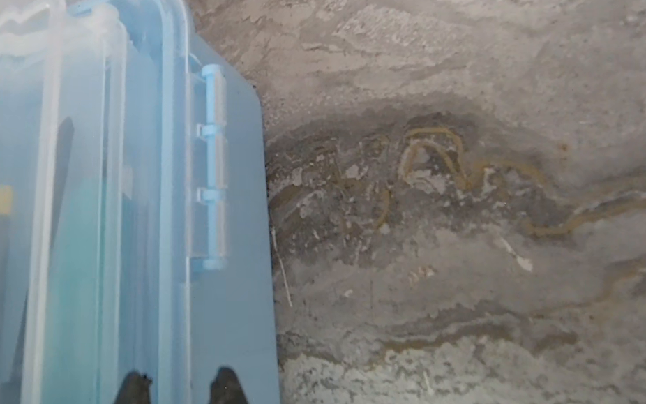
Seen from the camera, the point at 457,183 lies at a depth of 16.6 centimeters.
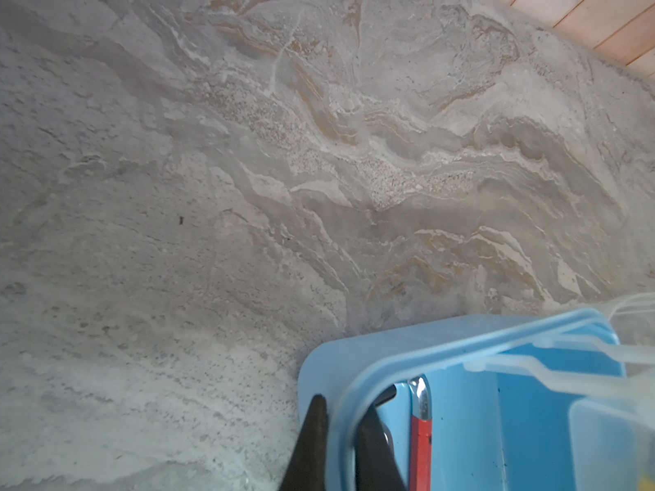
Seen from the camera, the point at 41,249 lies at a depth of 12.4 centimeters.
